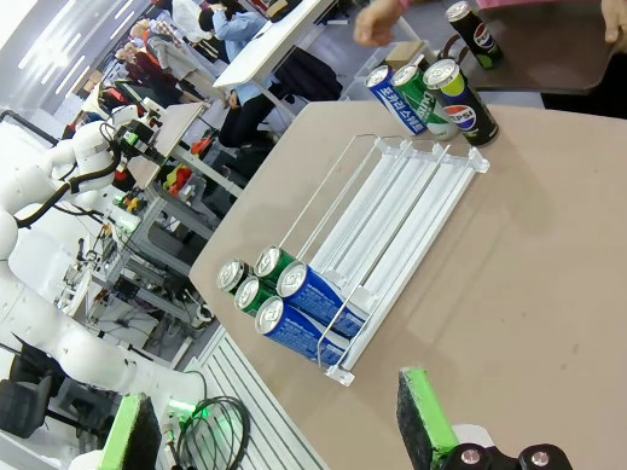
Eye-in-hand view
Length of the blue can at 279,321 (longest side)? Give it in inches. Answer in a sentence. The physical length of the blue can at 279,321 comes to roughly 5.1in.
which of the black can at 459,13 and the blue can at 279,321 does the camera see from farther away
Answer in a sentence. Of the pair the black can at 459,13 and the blue can at 279,321, the one farther out is the black can.
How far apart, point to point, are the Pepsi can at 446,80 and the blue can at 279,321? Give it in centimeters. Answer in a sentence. The Pepsi can at 446,80 and the blue can at 279,321 are 39.3cm apart.
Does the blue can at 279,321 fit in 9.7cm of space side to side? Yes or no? Yes.
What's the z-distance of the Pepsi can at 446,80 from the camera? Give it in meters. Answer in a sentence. In camera coordinates, the Pepsi can at 446,80 has a depth of 0.543m.
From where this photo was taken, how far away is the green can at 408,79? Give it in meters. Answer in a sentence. From the viewpoint of this photo, the green can at 408,79 is 0.626m away.
